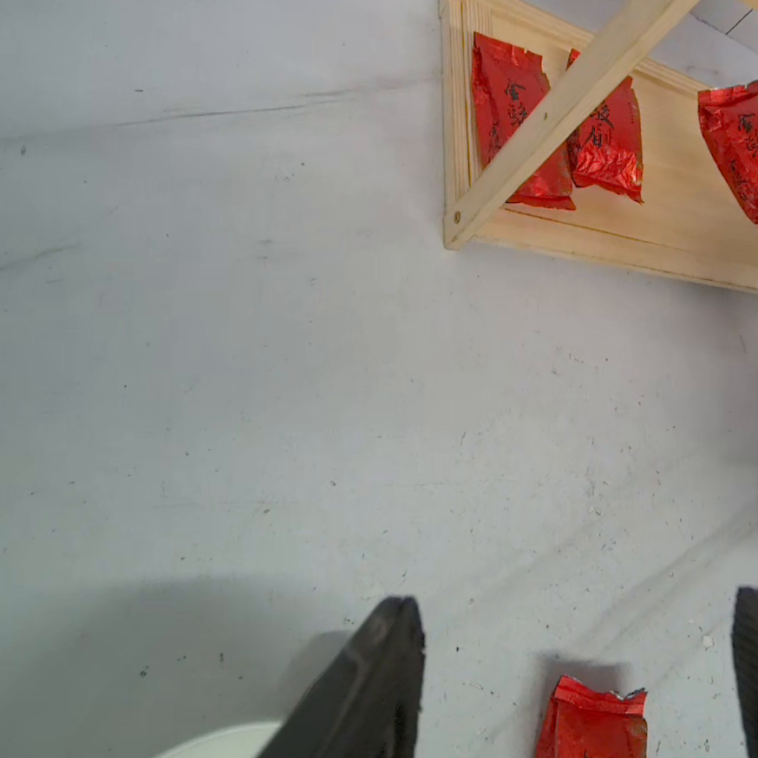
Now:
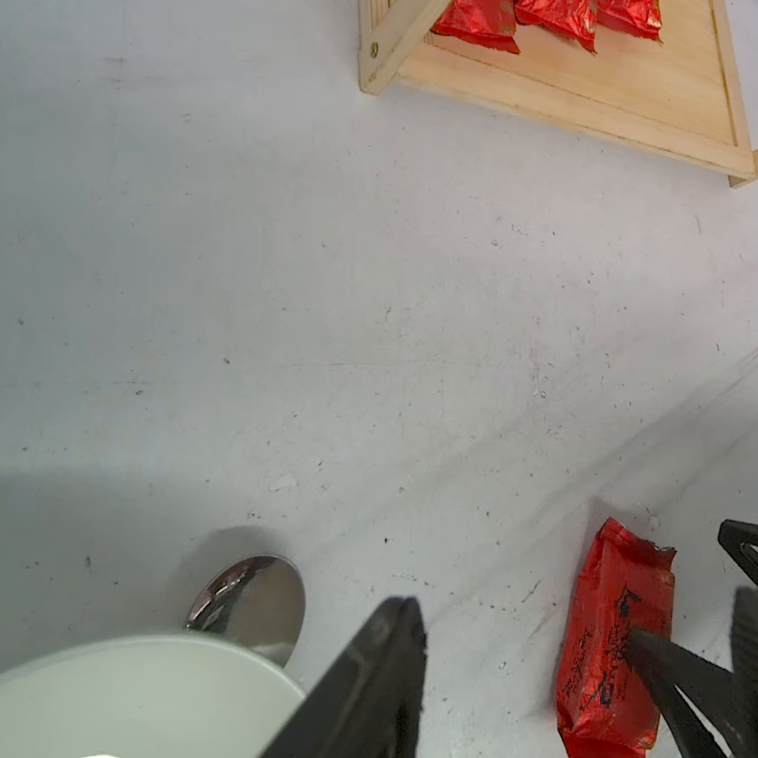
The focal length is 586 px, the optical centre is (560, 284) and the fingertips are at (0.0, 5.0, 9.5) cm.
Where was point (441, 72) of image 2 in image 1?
[510, 230]
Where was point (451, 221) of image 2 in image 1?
[517, 354]
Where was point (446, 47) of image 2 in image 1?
[514, 209]
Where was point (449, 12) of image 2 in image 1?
[519, 187]
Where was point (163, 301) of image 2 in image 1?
[288, 433]
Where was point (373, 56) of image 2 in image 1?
[456, 222]
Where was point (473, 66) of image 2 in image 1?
[537, 222]
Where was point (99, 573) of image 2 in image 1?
[229, 668]
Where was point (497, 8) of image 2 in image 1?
[557, 174]
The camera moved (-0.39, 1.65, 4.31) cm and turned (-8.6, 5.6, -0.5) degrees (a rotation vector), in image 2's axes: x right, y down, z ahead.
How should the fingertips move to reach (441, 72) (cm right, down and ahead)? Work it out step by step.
Same point in image 1: (510, 230)
Lens distortion: small, but non-square pixels can throw off triangulation
Depth ~ 28.5 cm
Right of the camera ~ -5.8 cm
Down from the camera ~ -9.7 cm
Offset = (right, down, depth) - fingertips = (-5.8, -9.7, 28.5) - (0.0, 5.0, 9.5) = (-5.8, -14.7, 19.0) cm
Between the fingers? no
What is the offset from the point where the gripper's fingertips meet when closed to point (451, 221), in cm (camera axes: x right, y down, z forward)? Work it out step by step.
Same point in image 1: (517, 354)
Lens distortion: small, but non-square pixels can throw off triangulation
Depth ~ 29.7 cm
Right of the camera ~ -5.5 cm
Down from the camera ~ -3.0 cm
Offset = (right, down, depth) - fingertips = (-5.5, -3.0, 29.7) - (0.0, 5.0, 9.5) = (-5.5, -8.0, 20.2) cm
Between the fingers? no
